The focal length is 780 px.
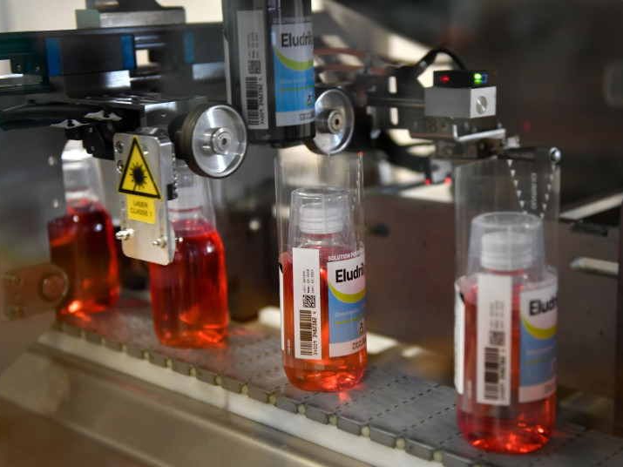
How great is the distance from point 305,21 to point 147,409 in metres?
0.48

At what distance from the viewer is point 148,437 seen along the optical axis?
90cm

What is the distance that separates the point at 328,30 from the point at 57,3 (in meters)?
0.46

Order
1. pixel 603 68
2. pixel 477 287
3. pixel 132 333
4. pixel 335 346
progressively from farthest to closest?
pixel 603 68, pixel 132 333, pixel 335 346, pixel 477 287

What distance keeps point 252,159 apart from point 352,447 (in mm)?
529

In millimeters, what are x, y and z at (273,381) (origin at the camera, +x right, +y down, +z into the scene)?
(-42, 160, 851)

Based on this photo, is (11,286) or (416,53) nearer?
(11,286)

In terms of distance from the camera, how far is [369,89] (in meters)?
0.99

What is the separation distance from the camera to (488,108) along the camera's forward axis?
84cm

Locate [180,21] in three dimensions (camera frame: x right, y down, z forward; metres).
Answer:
(-0.18, -0.30, 1.09)

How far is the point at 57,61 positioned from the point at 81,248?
0.29 metres

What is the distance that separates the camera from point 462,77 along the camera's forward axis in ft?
2.70

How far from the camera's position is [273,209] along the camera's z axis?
1201 millimetres

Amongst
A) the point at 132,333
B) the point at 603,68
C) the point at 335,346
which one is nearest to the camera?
the point at 335,346

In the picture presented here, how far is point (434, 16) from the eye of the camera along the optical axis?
1333mm

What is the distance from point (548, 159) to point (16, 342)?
28.7 inches

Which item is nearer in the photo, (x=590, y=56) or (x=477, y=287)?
(x=477, y=287)

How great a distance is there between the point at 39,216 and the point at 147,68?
0.25 meters

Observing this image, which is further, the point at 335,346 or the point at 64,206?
the point at 64,206

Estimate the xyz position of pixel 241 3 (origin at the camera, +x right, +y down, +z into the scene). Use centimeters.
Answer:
(-7, -23, 79)

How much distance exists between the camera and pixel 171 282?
3.09 feet

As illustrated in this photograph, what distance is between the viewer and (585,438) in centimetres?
72

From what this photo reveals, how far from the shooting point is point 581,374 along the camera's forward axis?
38.4 inches
